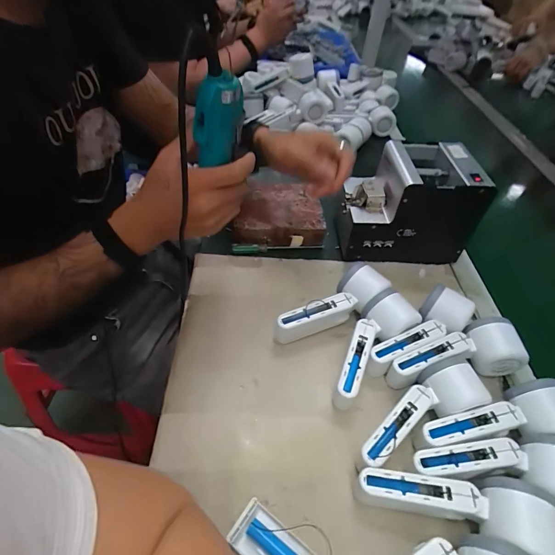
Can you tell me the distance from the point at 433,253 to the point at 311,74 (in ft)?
1.888

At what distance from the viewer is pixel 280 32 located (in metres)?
1.022

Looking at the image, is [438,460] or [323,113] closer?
[438,460]

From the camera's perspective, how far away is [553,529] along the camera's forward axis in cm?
28.3

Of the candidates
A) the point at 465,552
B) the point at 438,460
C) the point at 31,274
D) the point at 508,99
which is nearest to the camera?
the point at 465,552

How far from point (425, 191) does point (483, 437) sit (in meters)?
0.294

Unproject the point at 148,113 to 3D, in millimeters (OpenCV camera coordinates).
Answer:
(-213, -271, 576)

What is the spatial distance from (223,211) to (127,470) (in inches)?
10.17

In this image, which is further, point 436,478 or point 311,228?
point 311,228

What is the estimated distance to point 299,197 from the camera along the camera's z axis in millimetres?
592

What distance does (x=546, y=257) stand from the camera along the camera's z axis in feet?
3.819

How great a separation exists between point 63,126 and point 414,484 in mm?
541

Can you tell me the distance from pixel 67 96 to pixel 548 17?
58.07 inches

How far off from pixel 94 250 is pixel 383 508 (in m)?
0.399

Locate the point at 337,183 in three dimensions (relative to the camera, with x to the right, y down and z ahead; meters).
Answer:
(0.077, -0.121, 0.445)

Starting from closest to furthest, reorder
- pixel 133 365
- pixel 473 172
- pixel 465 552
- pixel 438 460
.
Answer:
pixel 465 552 → pixel 438 460 → pixel 473 172 → pixel 133 365

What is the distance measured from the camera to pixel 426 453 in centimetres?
33.3

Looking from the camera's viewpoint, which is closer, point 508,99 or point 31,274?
point 31,274

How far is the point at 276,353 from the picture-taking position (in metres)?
0.435

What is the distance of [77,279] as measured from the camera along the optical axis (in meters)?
0.388

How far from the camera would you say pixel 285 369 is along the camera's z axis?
421 millimetres

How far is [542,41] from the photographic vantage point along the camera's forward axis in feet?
3.882

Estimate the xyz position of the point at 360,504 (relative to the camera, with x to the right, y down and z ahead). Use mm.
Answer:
(80, 218, 335)
